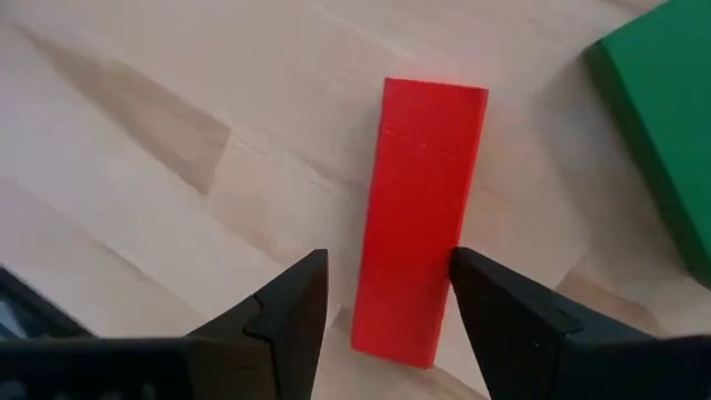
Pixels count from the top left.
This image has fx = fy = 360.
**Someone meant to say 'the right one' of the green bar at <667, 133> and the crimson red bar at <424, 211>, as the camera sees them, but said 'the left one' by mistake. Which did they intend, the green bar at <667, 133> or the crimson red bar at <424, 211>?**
The green bar.

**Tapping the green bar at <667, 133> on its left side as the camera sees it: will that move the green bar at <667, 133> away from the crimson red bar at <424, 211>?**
Yes.

